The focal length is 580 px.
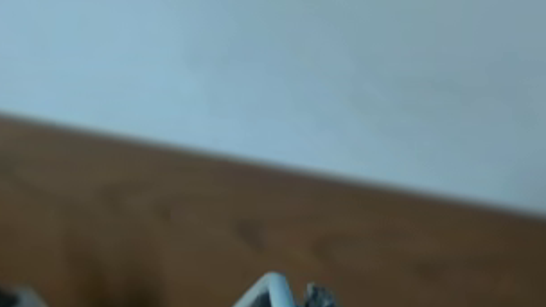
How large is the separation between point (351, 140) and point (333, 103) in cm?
5.2

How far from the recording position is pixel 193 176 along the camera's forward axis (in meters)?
0.72

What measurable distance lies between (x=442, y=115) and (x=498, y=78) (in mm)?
70

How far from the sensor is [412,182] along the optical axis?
643mm

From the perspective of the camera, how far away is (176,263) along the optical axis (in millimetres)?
620

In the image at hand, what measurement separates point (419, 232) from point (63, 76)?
0.51 m

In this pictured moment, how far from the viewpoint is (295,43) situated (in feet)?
1.92

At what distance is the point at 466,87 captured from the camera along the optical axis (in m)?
0.53

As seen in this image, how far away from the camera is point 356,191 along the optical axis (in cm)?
66.2

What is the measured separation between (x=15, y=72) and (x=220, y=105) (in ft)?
1.11

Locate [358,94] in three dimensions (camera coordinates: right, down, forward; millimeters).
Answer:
(87, -61, 593)

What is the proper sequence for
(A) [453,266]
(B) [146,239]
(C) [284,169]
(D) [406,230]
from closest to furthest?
(A) [453,266], (D) [406,230], (B) [146,239], (C) [284,169]

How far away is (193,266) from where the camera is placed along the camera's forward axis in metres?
0.61

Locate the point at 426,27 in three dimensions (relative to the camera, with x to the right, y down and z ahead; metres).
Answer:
(0.136, -0.111, 0.511)

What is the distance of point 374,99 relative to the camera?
589mm

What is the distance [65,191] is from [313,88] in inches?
13.74

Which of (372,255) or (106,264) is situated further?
(106,264)

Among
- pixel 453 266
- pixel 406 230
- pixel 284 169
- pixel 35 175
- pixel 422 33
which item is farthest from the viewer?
pixel 35 175

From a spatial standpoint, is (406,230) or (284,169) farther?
(284,169)

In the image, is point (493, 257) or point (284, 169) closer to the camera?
point (493, 257)

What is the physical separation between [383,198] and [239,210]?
16.2cm

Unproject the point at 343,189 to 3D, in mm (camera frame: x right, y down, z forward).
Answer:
(81, 41, 667)

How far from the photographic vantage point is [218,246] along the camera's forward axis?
62.9 centimetres
